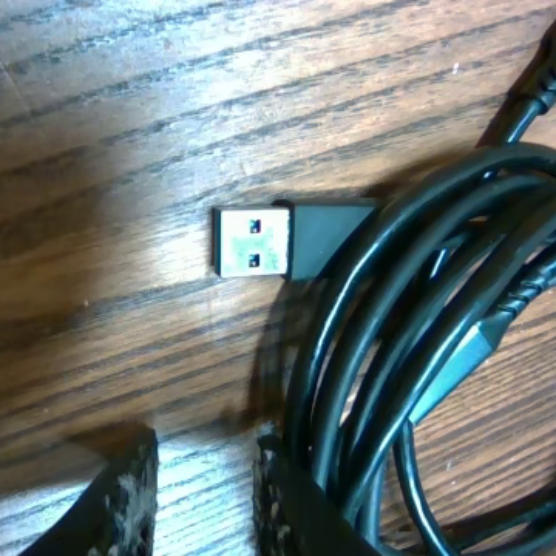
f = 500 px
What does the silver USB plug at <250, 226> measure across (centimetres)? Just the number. 1.4
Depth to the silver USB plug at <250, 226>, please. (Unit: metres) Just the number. 0.090
